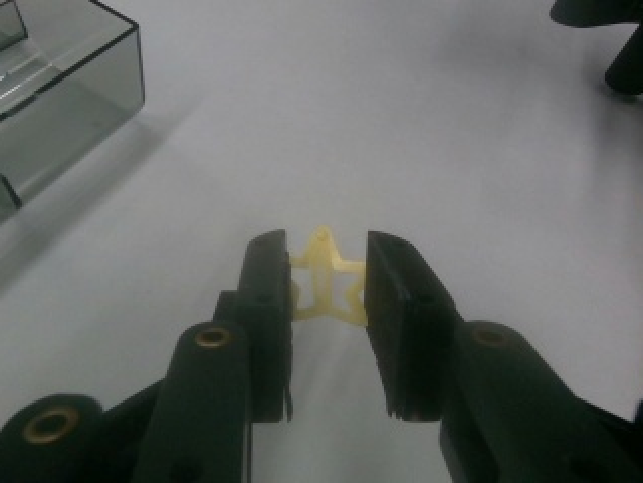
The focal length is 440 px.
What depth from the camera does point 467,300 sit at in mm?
174

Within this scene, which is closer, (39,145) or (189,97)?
(39,145)

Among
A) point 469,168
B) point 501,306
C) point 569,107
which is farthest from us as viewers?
point 569,107

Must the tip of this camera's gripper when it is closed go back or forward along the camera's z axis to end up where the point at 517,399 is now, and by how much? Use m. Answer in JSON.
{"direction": "back", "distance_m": 0.058}

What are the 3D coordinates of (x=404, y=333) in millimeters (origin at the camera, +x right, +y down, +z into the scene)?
(12, 14, 67)

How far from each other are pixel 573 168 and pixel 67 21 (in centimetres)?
23.6

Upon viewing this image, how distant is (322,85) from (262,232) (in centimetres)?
9.0

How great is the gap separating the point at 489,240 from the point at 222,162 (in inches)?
4.60

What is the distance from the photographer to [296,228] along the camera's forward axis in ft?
0.553

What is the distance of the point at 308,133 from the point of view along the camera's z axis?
0.194m

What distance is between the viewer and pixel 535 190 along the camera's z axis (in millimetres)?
215

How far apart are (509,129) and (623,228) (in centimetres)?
7.1

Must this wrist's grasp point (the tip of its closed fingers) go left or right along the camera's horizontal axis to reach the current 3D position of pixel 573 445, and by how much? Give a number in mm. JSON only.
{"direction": "right", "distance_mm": 29}

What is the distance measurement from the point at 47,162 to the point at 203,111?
0.231 feet

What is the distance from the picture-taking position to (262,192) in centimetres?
17.2

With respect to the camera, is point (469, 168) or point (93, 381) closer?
point (93, 381)

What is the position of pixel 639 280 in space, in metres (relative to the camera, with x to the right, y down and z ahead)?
(0.140, 0.017, 0.203)

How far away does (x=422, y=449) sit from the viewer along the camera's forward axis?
0.142m

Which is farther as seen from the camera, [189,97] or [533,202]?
[533,202]

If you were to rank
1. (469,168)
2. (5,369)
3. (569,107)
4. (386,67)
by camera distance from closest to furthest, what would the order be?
(5,369)
(469,168)
(386,67)
(569,107)

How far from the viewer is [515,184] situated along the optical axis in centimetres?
21.3

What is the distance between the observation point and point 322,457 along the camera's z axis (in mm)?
132

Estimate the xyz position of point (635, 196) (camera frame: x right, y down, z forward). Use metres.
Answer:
(0.157, -0.023, 0.231)

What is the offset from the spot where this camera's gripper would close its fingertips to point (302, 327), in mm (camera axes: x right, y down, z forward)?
(-7, 22, 36)

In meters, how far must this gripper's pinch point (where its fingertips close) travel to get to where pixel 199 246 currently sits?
0.060

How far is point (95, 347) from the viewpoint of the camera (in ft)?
0.421

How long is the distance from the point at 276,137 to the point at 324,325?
0.084m
